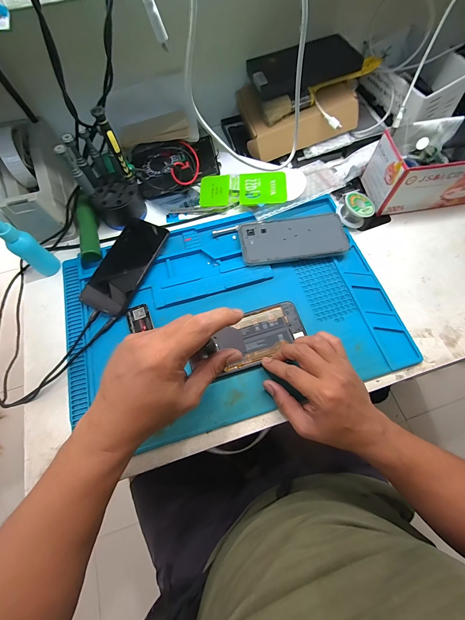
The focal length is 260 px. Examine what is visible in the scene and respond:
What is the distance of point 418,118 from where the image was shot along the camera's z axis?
475 mm

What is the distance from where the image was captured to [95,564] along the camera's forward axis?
2.784 ft

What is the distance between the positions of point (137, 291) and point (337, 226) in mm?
341

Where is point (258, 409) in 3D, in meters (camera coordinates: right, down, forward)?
(0.034, 0.132, 0.342)

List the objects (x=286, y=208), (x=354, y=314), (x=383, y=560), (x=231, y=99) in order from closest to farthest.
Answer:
(x=383, y=560)
(x=354, y=314)
(x=286, y=208)
(x=231, y=99)

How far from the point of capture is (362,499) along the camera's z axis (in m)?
0.387

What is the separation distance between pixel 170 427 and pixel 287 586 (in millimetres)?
194

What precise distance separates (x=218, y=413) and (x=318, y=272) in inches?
10.45

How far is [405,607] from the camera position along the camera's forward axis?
0.697ft

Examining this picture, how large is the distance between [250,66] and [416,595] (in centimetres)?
75.7

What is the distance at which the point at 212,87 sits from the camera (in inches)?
19.88

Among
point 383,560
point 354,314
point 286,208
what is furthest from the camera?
point 286,208

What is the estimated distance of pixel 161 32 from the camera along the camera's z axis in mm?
175

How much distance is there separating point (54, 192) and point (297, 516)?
0.586 metres

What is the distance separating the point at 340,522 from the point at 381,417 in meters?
0.130

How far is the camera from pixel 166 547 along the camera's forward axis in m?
0.410

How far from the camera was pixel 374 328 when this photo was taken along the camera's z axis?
0.377m

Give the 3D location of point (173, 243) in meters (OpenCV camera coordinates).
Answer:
(-0.099, -0.112, 0.436)

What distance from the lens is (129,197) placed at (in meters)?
0.420

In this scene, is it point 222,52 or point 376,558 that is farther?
point 222,52

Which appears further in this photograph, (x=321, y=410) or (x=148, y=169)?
(x=148, y=169)

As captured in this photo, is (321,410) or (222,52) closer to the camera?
(321,410)

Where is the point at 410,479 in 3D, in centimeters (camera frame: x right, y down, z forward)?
(20.5, 19.5, 29.6)
